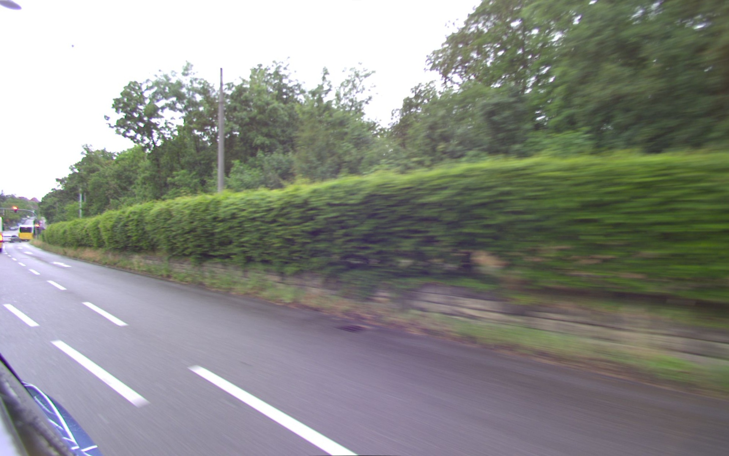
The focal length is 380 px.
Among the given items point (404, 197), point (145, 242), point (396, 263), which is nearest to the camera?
point (404, 197)

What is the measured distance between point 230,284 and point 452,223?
710 centimetres

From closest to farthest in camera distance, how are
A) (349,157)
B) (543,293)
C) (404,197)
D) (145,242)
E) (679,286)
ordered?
(679,286), (543,293), (404,197), (145,242), (349,157)

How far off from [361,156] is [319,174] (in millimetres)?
2500

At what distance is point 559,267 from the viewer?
512 cm

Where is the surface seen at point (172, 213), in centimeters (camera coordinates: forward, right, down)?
(1328, -655, -46)

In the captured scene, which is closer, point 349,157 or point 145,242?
point 145,242

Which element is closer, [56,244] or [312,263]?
[312,263]

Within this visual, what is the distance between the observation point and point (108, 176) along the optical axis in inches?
1834

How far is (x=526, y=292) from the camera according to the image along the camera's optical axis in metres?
5.55

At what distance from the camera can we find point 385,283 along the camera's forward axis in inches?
275

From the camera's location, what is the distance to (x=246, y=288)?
33.0ft

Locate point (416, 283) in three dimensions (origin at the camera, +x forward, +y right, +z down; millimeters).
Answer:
(6546, 999, 952)

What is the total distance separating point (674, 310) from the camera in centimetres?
438

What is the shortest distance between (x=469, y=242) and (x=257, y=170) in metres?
22.0

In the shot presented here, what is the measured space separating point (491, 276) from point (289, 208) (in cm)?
468

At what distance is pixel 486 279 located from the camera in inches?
237

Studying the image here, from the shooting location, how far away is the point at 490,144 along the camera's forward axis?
44.2 ft

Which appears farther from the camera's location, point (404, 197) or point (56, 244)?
point (56, 244)

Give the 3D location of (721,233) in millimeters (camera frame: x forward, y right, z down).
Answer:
(3910, 3740, 65)

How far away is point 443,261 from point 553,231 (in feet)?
6.36

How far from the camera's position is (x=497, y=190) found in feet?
17.4

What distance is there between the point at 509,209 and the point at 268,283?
649cm
